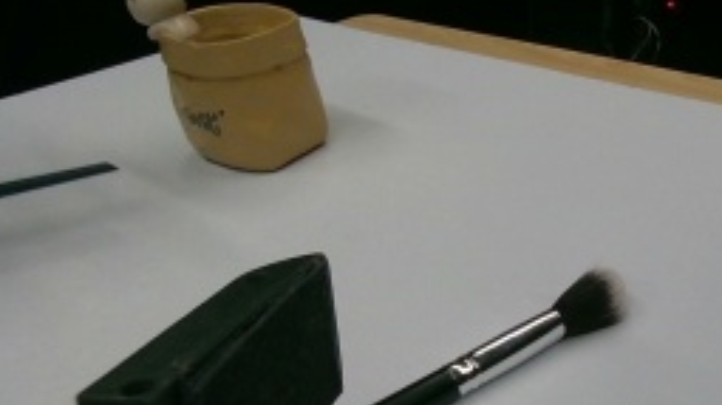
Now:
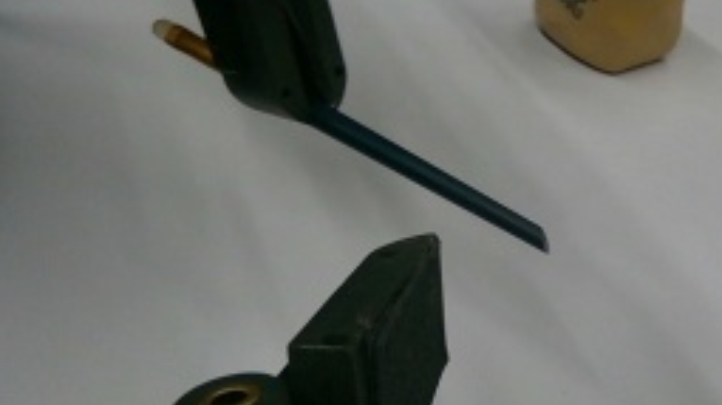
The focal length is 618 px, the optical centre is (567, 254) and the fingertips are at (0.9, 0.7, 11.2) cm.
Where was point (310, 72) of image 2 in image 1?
out of view
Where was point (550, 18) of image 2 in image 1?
[201, 143]
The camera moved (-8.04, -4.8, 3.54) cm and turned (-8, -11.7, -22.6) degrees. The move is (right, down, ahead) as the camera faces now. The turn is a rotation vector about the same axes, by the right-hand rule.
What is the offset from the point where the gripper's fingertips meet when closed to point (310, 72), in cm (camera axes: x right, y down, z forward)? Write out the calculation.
Same point in image 1: out of view, so can't triangulate
Depth ≈ 17.0 cm
Right of the camera = (x - centre x) * depth / focal length = (310 - 567) * 17.0 / 618 = -7.1 cm
Down from the camera = (y - centre y) * depth / focal length = (72 - 254) * 17.0 / 618 = -5.0 cm
Offset = (right, down, depth) - fingertips = (-7.1, -5.0, 17.0) - (0.9, 0.7, 11.2) = (-8.0, -5.7, 5.8) cm
Would the fingertips close on that exact spot? no
